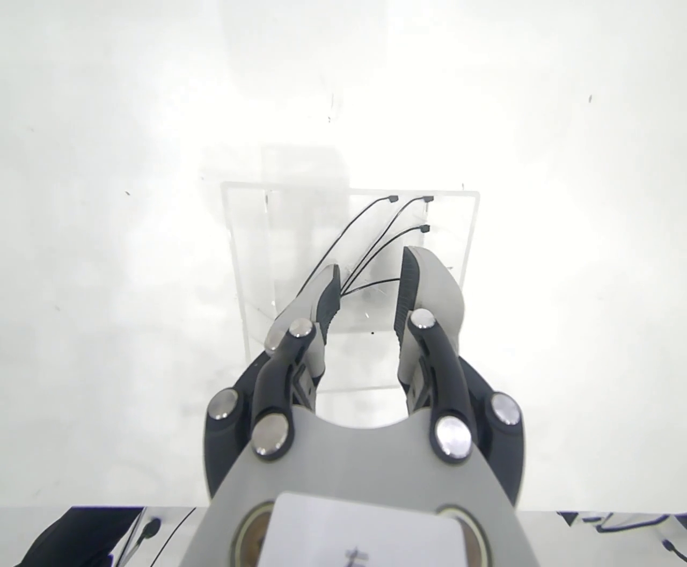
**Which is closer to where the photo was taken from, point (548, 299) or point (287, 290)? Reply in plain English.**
Looking at point (548, 299) and point (287, 290), what sits nearer the lens is point (287, 290).

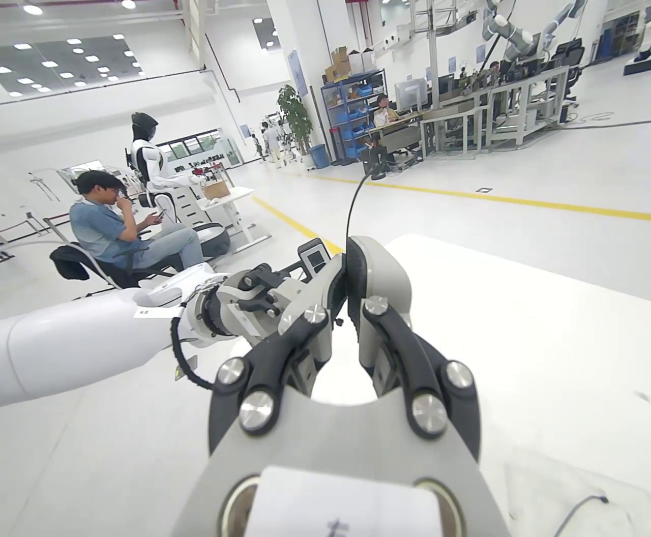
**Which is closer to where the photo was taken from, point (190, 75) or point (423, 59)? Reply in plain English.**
Looking at point (190, 75) and point (423, 59), what sits nearer the lens is point (423, 59).

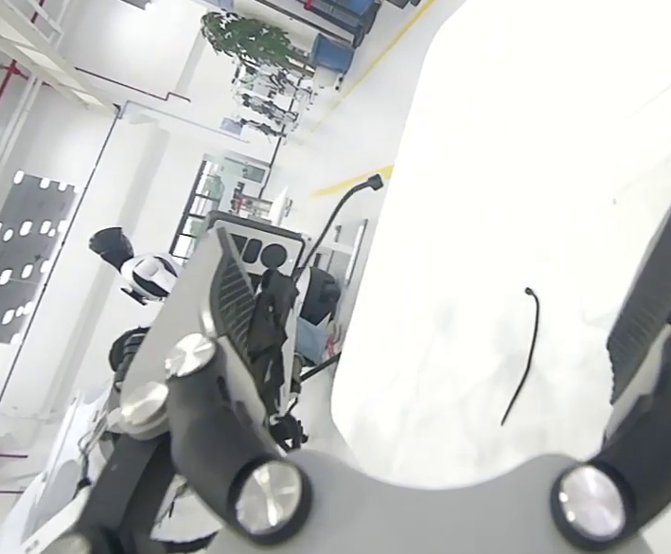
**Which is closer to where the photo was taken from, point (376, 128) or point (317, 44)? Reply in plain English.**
Looking at point (376, 128) and point (317, 44), what sits nearer the lens is point (376, 128).

